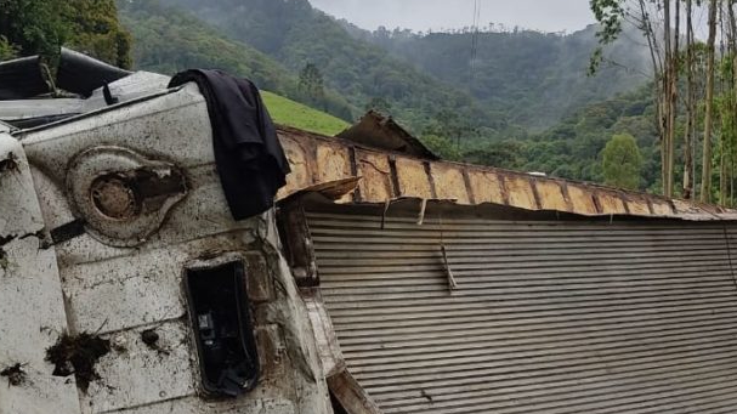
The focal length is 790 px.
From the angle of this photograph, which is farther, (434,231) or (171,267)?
(434,231)

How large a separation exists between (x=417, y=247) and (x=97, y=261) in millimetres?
2516

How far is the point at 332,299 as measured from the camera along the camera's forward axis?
422cm

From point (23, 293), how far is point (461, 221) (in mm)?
3105

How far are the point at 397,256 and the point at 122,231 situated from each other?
2.32 meters

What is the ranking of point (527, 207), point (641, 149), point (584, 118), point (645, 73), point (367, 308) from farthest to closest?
point (584, 118) > point (641, 149) > point (645, 73) > point (527, 207) > point (367, 308)

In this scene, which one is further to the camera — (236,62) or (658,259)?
(236,62)

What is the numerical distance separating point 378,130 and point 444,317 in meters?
1.40

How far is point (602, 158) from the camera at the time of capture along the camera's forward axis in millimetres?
39317

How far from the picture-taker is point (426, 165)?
492 cm

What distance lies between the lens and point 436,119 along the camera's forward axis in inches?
2241

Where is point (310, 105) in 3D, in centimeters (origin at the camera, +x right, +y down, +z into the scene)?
(-425, -738, 5720)

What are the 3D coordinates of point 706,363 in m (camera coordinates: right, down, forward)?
(2.45, 1.14, 5.87)

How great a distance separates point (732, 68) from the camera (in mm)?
22529

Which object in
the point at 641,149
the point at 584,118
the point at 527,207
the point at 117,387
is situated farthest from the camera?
the point at 584,118

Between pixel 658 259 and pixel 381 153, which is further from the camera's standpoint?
pixel 658 259

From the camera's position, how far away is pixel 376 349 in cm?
425

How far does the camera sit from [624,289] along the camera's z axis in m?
5.74

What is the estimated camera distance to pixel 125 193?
2.51 m

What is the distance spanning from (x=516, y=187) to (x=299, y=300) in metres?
2.94

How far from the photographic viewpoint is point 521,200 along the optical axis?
5.33m

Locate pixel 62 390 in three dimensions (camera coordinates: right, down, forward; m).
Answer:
(-0.93, 0.56, 2.40)

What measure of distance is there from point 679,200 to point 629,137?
3455 cm
